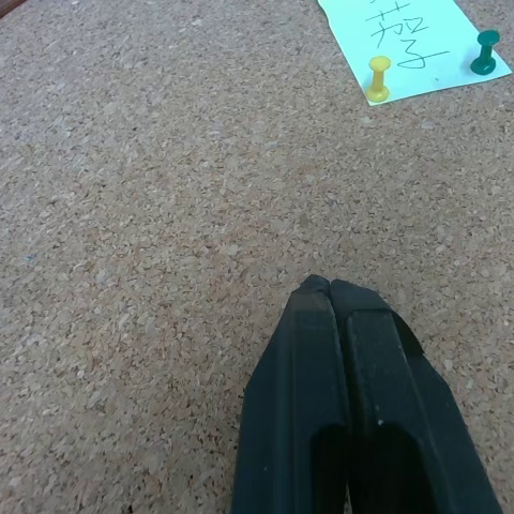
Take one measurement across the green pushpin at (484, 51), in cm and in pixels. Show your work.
True size: about 1.4 cm
Edge pixels: (481, 75), (488, 31)
Size in the image = sqrt((488 - 481)^2 + (75 - 31)^2) = 45 px
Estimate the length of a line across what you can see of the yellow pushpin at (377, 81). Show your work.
True size: about 1.5 cm
Edge pixels: (376, 102), (379, 56)
Size in the image = sqrt((379 - 376)^2 + (102 - 56)^2) = 46 px
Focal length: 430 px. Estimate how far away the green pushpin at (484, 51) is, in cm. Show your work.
Distance from the camera = focal length * true size / size in the image = 430 * 1.4 / 45 = 13.4 cm
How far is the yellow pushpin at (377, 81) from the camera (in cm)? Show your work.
Distance from the camera = focal length * true size / size in the image = 430 * 1.5 / 46 = 14.0 cm
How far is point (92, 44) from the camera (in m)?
0.17
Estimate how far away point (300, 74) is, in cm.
15.3
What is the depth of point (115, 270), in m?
0.12
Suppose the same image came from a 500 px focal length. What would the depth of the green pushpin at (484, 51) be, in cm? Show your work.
Distance from the camera = focal length * true size / size in the image = 500 * 1.4 / 45 = 15.6 cm
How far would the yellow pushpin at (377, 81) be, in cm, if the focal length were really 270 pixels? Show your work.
Distance from the camera = focal length * true size / size in the image = 270 * 1.5 / 46 = 8.8 cm
